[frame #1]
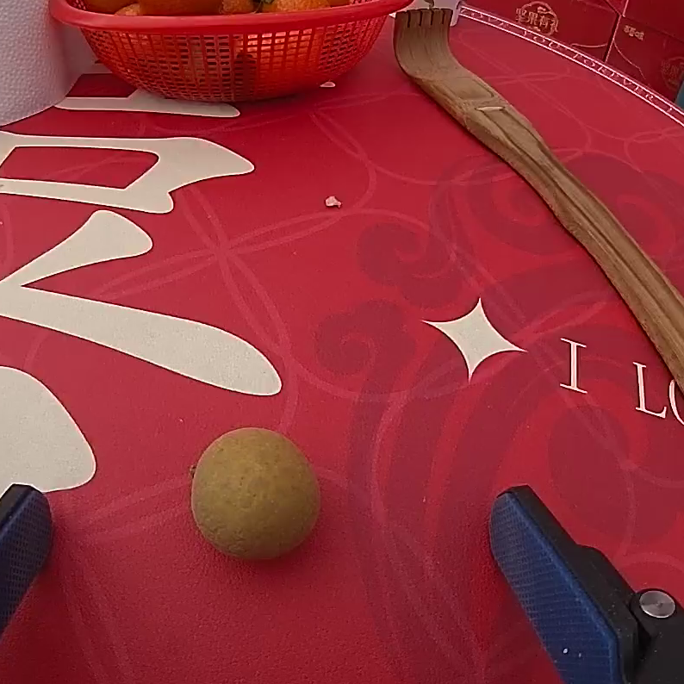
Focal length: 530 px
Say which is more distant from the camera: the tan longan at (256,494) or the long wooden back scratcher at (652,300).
The long wooden back scratcher.

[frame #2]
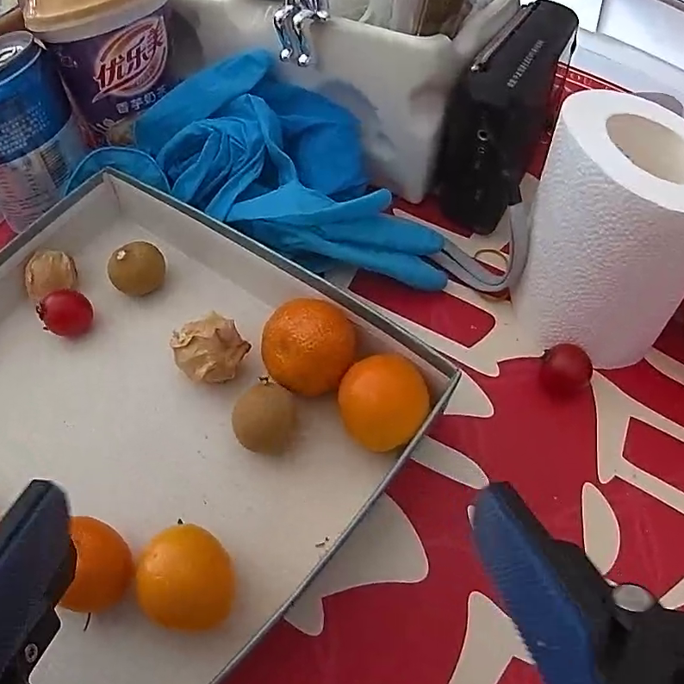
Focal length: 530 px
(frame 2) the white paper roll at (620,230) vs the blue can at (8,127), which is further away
The blue can.

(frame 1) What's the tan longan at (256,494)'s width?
2.5 cm.

